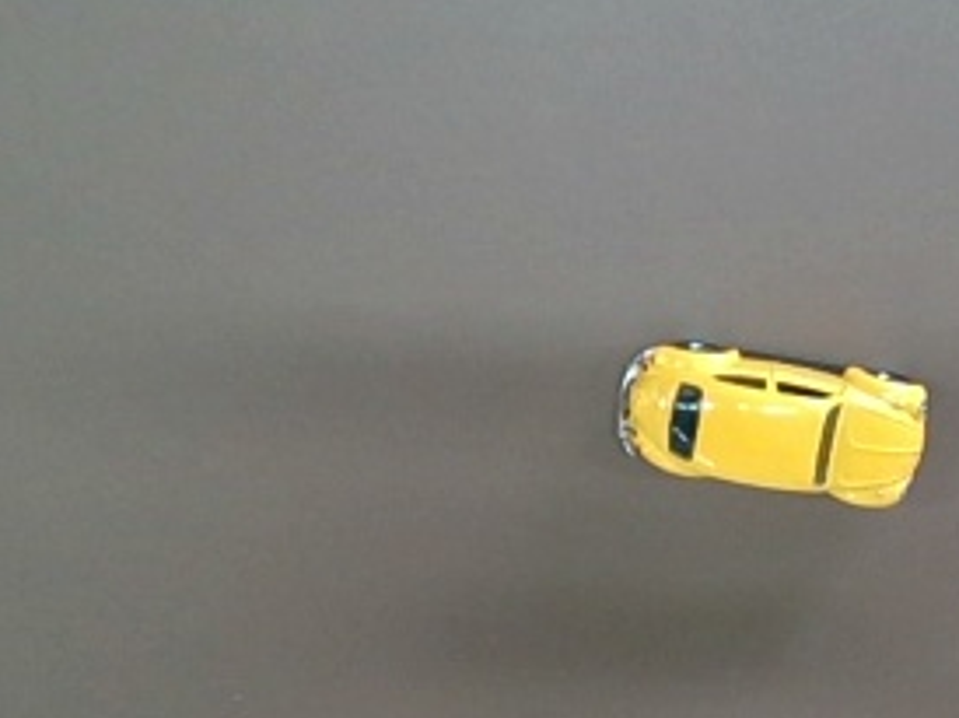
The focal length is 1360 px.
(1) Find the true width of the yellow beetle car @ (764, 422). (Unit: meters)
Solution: 0.046 m
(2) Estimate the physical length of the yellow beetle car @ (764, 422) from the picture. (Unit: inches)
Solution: 4.3 in
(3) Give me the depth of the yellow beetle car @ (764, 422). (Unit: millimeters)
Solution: 463 mm
